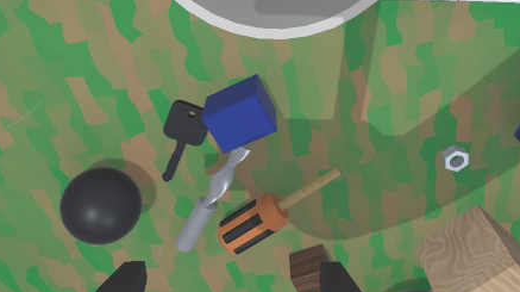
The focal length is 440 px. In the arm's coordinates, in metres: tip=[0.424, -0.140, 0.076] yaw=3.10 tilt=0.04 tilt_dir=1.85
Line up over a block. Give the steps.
Block: at (239, 115)
Spot straight below the gripper: (243, 125)
Gap right in the image ≈ -0.002 m
Gap up in the image ≈ 0.006 m
Image right, in the arm's axes = (cos(yaw), sin(yaw)) = (cos(3.10), sin(3.10)) = (-0.999, 0.042)
Image up, in the arm's axes = (-sin(yaw), cos(yaw)) = (-0.042, -0.999)
Move = gap right · image right + gap up · image up = -0.002 · (-0.999, 0.042) + 0.006 · (-0.042, -0.999) = (0.002, -0.006) m
Target = tip + move = (0.424, -0.140) + (0.002, -0.006) = (0.426, -0.146) m
Length of the move = √(0.002² + (-0.006)²) = 0.006 m
Lined up already (within 0.02 m)? 0.006 < 0.02, so yes
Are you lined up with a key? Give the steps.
Key: at (183, 131)
Spot straight below the gripper: (243, 125)
Gap right in the image ≈ -0.034 m
Gap up in the image ≈ -0.016 m
Image right, in the arm's axes = (cos(yaw), sin(yaw)) = (cos(3.10), sin(3.10)) = (-0.999, 0.042)
Image up, in the arm's axes = (-sin(yaw), cos(yaw)) = (-0.042, -0.999)
Move = gap right · image right + gap up · image up = -0.034 · (-0.999, 0.042) + (-0.016) · (-0.042, -0.999) = (0.035, 0.015) m
Target = tip + move = (0.424, -0.140) + (0.035, 0.015) = (0.459, -0.125) m
Length of the move = √(0.035² + 0.015²) = 0.038 m
Lined up (within 0.02 m)? 0.038 ≥ 0.02, so no
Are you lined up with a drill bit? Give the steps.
Drill bit: at (206, 203)
Spot straight below the gripper: (243, 125)
Gap right in the image ≈ -0.023 m
Gap up in the image ≈ -0.061 m
Image right, in the arm's axes = (cos(yaw), sin(yaw)) = (cos(3.10), sin(3.10)) = (-0.999, 0.042)
Image up, in the arm's axes = (-sin(yaw), cos(yaw)) = (-0.042, -0.999)
Move = gap right · image right + gap up · image up = -0.023 · (-0.999, 0.042) + (-0.061) · (-0.042, -0.999) = (0.026, 0.060) m
Target = tip + move = (0.424, -0.140) + (0.026, 0.060) = (0.450, -0.080) m
Length of the move = √(0.026² + 0.060²) = 0.065 m
Lined up (within 0.02 m)? 0.065 ≥ 0.02, so no
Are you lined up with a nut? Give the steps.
Nut: at (457, 162)
Spot straight below the gripper: (243, 125)
Gap right in the image ≈ 0.124 m
Gap up in the image ≈ -0.038 m
Image right, in the arm's axes = (cos(yaw), sin(yaw)) = (cos(3.10), sin(3.10)) = (-0.999, 0.042)
Image up, in the arm's axes = (-sin(yaw), cos(yaw)) = (-0.042, -0.999)
Move = gap right · image right + gap up · image up = 0.124 · (-0.999, 0.042) + (-0.038) · (-0.042, -0.999) = (-0.122, 0.043) m
Target = tip + move = (0.424, -0.140) + (-0.122, 0.043) = (0.302, -0.097) m
Length of the move = √((-0.122)² + 0.043²) = 0.129 m
Lined up (within 0.02 m)? 0.129 ≥ 0.02, so no
